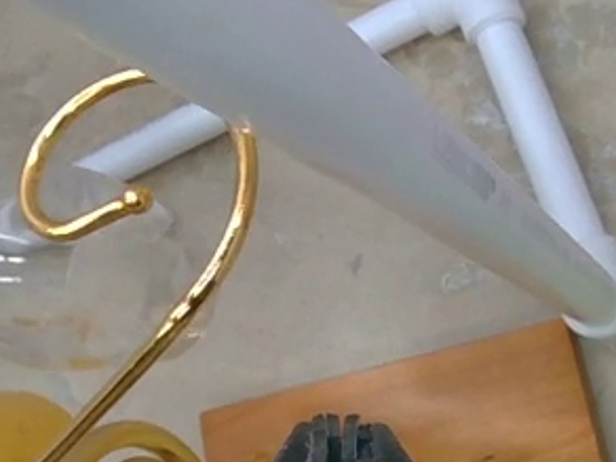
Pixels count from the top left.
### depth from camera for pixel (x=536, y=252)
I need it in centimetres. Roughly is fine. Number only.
27

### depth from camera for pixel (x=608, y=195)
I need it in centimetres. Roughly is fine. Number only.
46

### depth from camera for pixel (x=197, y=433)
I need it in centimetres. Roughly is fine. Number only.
54

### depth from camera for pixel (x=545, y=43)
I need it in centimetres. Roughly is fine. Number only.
49

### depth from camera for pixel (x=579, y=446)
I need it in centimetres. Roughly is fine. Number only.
42

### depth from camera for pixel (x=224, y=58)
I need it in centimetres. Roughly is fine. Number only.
13

